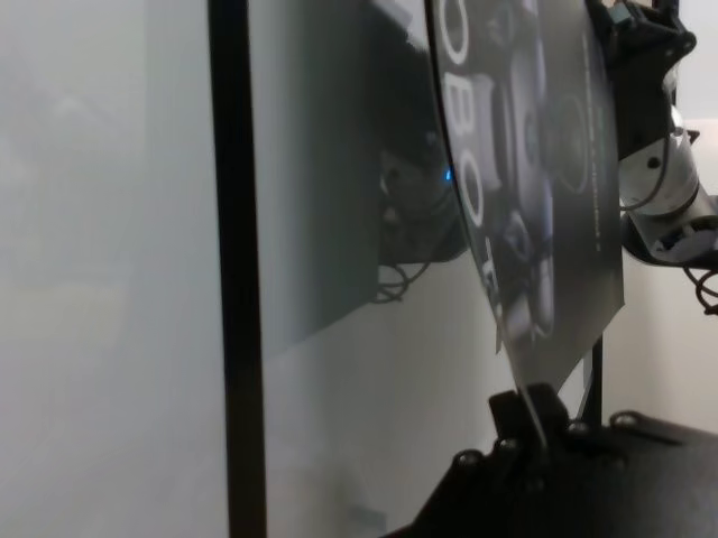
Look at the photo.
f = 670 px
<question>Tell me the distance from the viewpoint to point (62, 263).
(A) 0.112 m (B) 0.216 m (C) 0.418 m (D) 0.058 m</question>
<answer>A</answer>
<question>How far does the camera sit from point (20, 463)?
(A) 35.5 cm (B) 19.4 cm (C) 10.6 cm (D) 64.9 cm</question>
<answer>C</answer>
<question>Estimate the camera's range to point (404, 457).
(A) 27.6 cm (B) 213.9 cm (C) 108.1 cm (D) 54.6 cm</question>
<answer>A</answer>
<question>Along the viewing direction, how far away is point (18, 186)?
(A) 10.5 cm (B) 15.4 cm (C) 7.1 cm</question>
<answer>A</answer>
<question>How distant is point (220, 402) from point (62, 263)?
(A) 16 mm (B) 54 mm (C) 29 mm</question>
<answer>B</answer>
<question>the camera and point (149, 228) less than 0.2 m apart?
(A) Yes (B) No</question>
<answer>A</answer>
